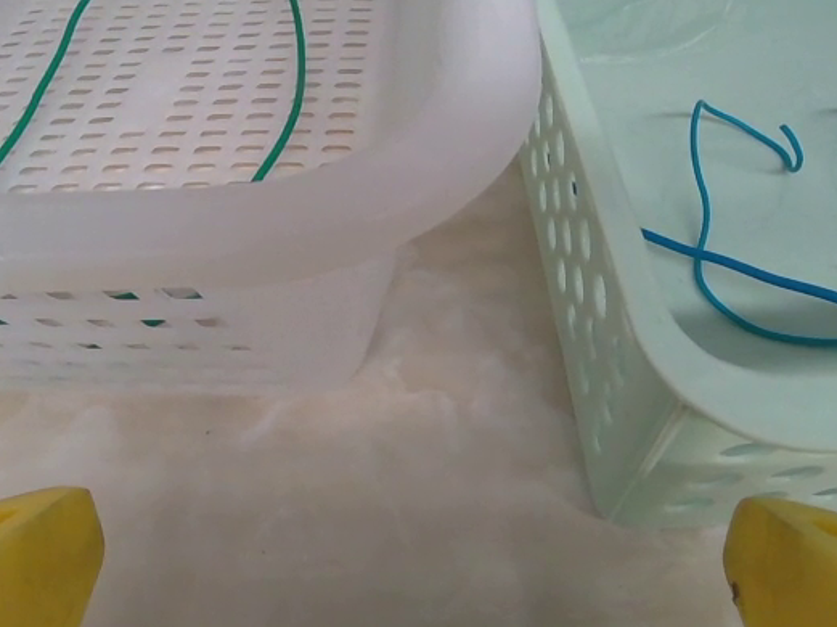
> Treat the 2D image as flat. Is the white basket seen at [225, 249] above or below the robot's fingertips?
above
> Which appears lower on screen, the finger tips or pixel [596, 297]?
the finger tips
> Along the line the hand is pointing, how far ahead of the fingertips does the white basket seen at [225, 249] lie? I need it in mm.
9 millimeters
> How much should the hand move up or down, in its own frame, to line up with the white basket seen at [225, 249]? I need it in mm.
up: 40 millimeters
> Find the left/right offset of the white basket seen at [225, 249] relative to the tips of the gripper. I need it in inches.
left: 1 inch
